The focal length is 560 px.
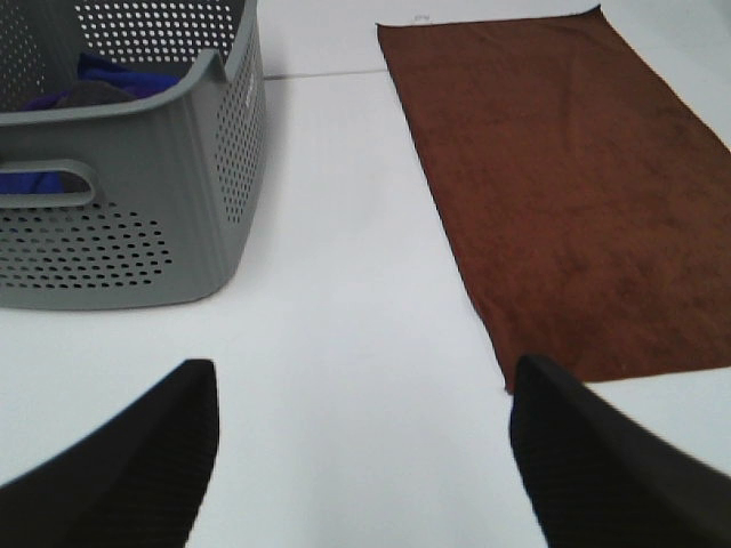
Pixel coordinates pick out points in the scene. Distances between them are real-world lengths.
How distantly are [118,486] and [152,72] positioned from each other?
0.686 meters

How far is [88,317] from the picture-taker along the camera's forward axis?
45.0cm

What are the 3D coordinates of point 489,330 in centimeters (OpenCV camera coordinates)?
(10.0, 6.5, 44.8)

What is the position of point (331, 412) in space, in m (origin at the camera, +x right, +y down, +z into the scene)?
(-0.022, 0.115, 0.397)

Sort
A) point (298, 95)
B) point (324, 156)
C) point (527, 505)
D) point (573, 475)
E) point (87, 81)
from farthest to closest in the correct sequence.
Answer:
point (298, 95)
point (324, 156)
point (87, 81)
point (527, 505)
point (573, 475)

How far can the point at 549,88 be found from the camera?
69.8 cm

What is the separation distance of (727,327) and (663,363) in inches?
2.88

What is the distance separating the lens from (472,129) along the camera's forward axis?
0.636 m

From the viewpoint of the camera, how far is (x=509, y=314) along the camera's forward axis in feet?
1.506

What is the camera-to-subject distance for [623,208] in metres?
0.550

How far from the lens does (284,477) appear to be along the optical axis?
0.366 meters

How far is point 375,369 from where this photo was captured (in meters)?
0.422

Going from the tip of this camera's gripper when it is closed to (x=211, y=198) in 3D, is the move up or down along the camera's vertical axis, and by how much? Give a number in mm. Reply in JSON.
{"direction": "up", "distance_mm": 68}

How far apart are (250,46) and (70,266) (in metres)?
0.236

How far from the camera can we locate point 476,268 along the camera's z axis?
49.2 cm

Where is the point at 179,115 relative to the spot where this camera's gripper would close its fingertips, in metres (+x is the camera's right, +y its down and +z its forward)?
(-0.109, -0.111, 0.216)

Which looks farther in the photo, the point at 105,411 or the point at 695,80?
the point at 695,80

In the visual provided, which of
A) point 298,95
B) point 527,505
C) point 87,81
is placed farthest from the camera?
point 298,95

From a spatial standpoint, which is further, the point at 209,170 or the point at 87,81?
the point at 87,81

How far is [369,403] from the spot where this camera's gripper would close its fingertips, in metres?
0.292

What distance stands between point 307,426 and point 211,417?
0.948ft

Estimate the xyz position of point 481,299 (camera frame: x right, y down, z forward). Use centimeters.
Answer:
(9.8, 4.2, 46.8)

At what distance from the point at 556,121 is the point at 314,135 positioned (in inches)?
10.92

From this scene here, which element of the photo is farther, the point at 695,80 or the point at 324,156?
the point at 695,80

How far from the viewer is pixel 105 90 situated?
0.502 metres

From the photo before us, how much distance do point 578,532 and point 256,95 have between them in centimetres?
48.9

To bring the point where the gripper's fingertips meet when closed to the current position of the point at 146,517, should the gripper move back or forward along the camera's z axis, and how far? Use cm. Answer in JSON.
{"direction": "back", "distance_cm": 3.6}
